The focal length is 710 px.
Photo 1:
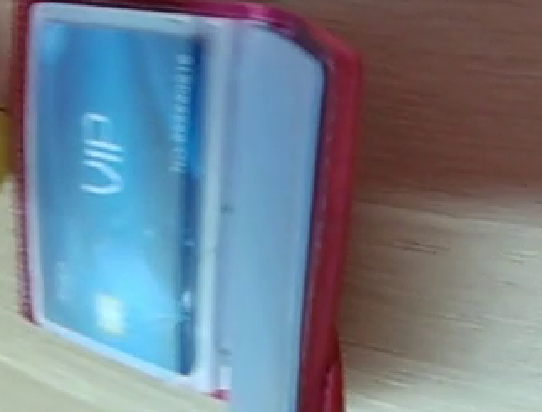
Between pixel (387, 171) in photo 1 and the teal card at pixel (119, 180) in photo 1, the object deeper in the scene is the teal card at pixel (119, 180) in photo 1.
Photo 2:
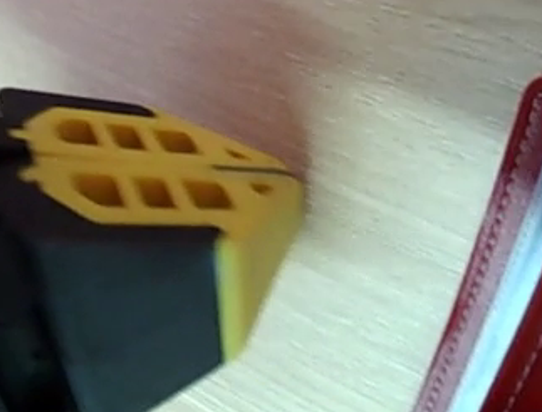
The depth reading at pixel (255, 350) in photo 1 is 16.0 centimeters.
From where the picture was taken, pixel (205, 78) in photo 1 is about 15.7 centimeters away.
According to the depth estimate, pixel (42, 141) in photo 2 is 13.7 centimeters from the camera.
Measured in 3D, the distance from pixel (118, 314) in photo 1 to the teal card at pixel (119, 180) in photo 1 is 3.8 centimeters.
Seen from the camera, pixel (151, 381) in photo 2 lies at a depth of 14.4 centimeters.
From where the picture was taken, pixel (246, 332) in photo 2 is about 14.9 centimeters away.
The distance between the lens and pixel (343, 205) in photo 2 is 16.3 centimeters.
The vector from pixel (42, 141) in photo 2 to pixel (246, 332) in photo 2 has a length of 5.7 centimeters.
